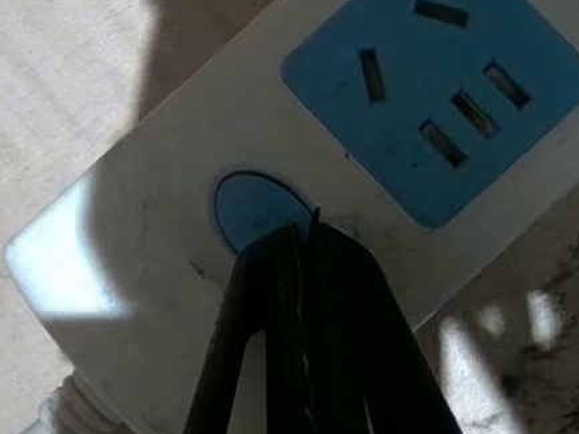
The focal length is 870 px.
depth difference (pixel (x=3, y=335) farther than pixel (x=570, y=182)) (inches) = 1.7
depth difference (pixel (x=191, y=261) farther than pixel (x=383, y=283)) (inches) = 0.9
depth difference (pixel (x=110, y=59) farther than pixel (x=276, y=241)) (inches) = 2.4
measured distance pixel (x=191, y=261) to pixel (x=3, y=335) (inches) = 2.7
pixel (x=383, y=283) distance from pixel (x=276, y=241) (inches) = 0.8
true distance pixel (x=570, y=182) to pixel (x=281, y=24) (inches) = 2.1
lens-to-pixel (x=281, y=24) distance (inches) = 5.9
